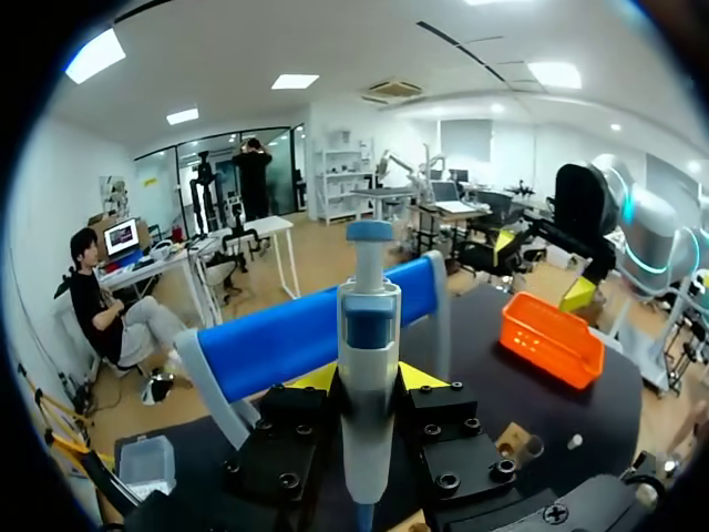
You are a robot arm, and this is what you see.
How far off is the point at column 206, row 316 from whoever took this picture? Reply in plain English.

Depth: 1.4 metres.

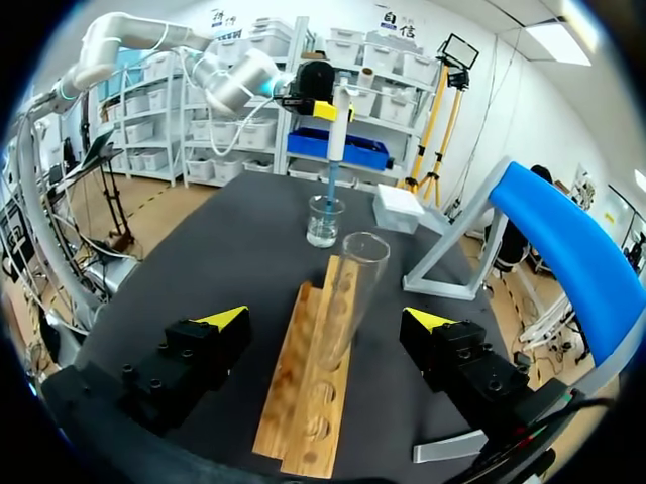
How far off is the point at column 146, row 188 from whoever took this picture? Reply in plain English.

Depth: 1.9 metres.

